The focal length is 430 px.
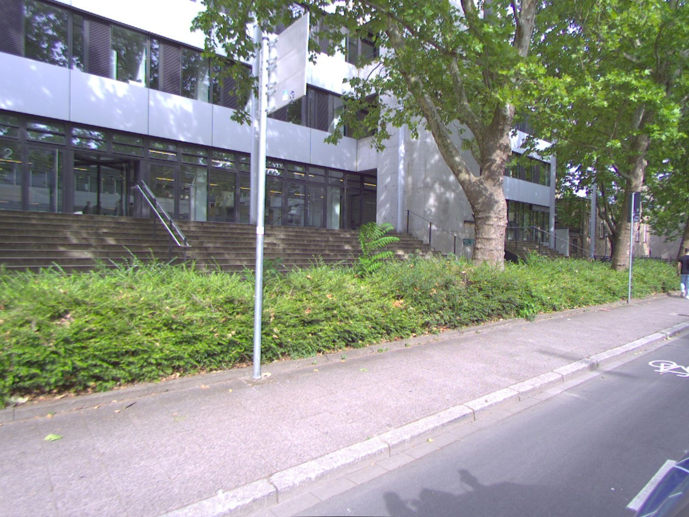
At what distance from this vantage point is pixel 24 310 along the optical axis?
144 inches

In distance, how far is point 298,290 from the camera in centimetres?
623

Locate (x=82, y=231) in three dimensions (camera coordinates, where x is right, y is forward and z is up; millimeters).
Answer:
(-6383, 10387, 632)

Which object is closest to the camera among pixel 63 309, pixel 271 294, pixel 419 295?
pixel 63 309

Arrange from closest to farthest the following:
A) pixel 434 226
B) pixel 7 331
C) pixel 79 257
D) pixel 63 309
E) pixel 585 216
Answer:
pixel 7 331 → pixel 63 309 → pixel 79 257 → pixel 434 226 → pixel 585 216

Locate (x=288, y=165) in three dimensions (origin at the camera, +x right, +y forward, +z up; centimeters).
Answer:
(-327, 2501, 526)

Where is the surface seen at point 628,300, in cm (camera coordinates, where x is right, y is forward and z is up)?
(835, 1261, -118)

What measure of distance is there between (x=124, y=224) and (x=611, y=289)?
13.9 metres

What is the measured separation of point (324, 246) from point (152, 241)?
562 cm

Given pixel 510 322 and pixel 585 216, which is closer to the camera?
pixel 510 322

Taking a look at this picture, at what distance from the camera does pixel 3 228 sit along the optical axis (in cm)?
944

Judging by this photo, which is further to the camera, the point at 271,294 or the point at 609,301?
the point at 609,301

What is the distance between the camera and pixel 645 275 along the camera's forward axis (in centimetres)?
1437

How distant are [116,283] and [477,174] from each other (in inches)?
291

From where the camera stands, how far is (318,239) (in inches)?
590

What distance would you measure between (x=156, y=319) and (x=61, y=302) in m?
0.86

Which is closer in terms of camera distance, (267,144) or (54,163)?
(267,144)

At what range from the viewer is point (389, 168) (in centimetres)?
2092

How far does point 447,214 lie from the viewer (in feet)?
66.0

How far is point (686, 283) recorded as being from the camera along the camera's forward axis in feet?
49.4

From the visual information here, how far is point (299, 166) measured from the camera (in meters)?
21.3

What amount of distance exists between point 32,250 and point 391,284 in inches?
299

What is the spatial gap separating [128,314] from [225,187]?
92.2ft
